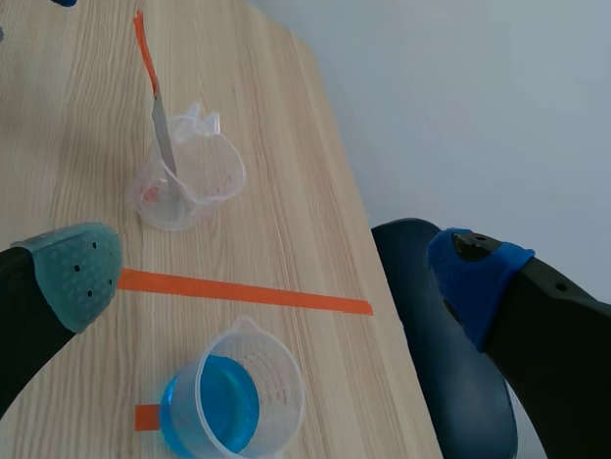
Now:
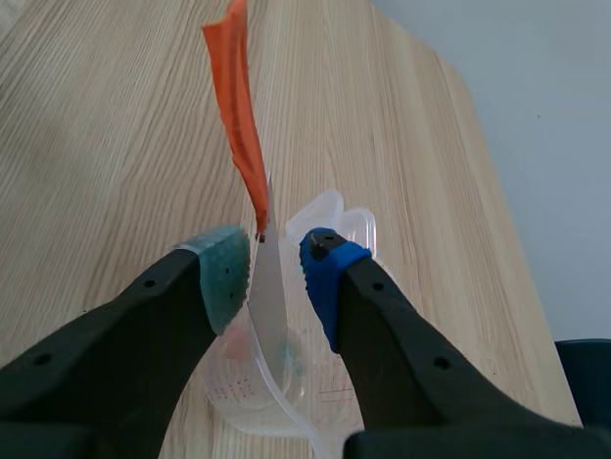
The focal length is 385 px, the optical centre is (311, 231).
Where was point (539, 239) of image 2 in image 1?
[373, 167]
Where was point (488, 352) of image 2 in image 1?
[316, 218]
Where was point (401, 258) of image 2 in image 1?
[255, 161]
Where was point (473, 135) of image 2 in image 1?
[316, 90]
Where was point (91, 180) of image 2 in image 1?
[48, 101]
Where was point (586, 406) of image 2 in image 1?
[392, 261]
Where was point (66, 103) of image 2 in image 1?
[20, 54]
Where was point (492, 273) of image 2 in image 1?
[323, 176]
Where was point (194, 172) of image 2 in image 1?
[111, 100]
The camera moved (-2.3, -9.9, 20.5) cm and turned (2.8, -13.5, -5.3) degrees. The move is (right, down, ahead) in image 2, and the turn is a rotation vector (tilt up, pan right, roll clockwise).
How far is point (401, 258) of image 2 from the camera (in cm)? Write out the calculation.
Same point in image 1: (255, 161)
Lens distortion: small
With the camera's turn undone = (255, 161) rotated by (-2.8, 13.5, 5.3) degrees = (352, 180)
Shift in y = 180 − 258 = -78 px
Pixels from centre = 180 − 231 = -51 px
Depth = (focal length × move down − pixels from centre × move ahead) / shift = (385 × (-9.9) − (-51) × 20.5) / (-78) = (-3811.5 − (-1045.5)) / (-78) = -2766 / (-78) = 35.5 cm
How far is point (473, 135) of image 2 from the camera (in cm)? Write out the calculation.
Same point in image 1: (316, 90)
Lens distortion: small
With the camera's turn undone = (316, 90) rotated by (-2.8, 13.5, 5.3) degrees = (420, 112)
Shift in x = 420 − 473 = -53 px
Pixels from centre = 420 − 311 = 109 px
Depth = (focal length × move right − pixels from centre × move ahead) / shift = (385 × (-2.3) − 109 × 20.5) / (-53) = (-885.5 − 2234.5) / (-53) = -3120 / (-53) = 58.9 cm
